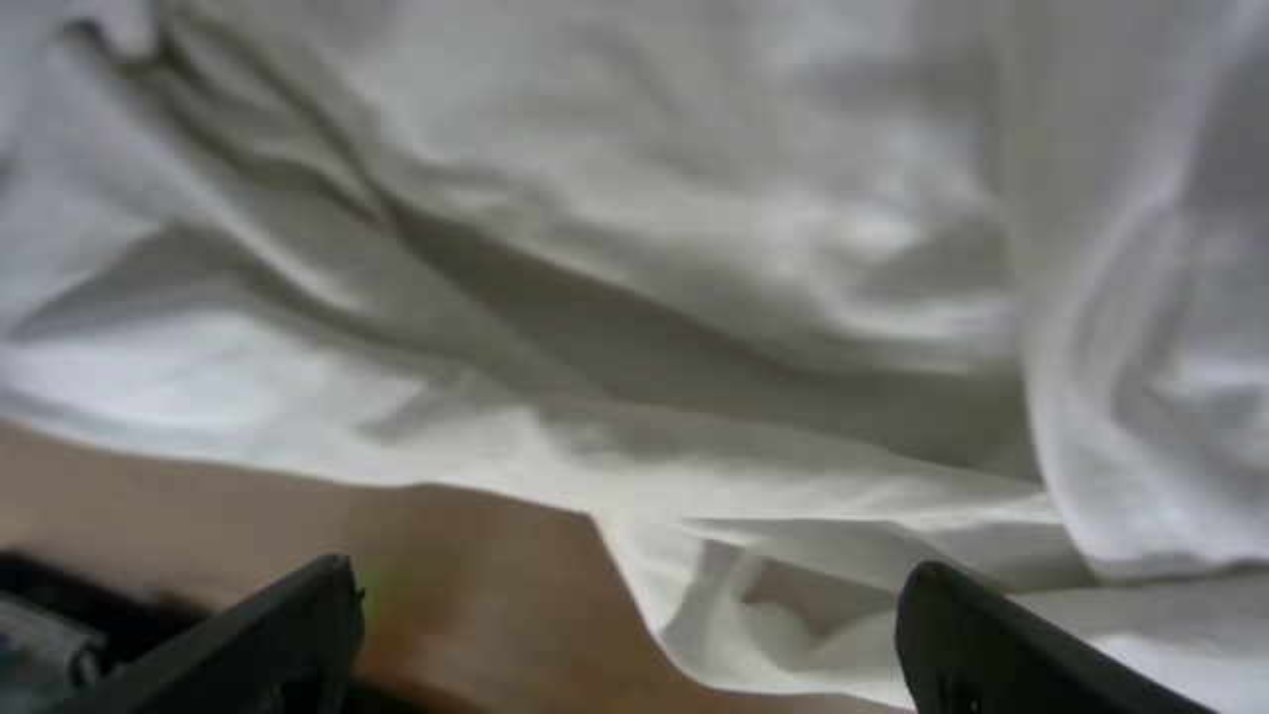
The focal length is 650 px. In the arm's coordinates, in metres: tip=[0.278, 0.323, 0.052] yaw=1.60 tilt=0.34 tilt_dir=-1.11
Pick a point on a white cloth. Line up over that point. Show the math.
White cloth: pixel (768, 278)
Going straight down, the gripper lands at: (687, 440)
Gap right in the image ≈ 0.010 m
Gap up in the image ≈ 0.025 m
Image right, in the arm's axes = (cos(yaw), sin(yaw)) = (cos(1.60), sin(1.60)) = (-0.029, 1.000)
Image up, in the arm's axes = (-sin(yaw), cos(yaw)) = (-1.000, -0.029)
Move = gap right × image right + gap up × image up = 0.010 × (-0.029, 1.000) + 0.025 × (-1.000, -0.029) = (-0.025, 0.009) m
Goal = tip + move = (0.278, 0.323) + (-0.025, 0.009) = (0.253, 0.332) m
Length of the move = √((-0.025)² + 0.009²) = 0.027 m
Already lined up (within 0.02 m)? 0.027 ≥ 0.02, so no
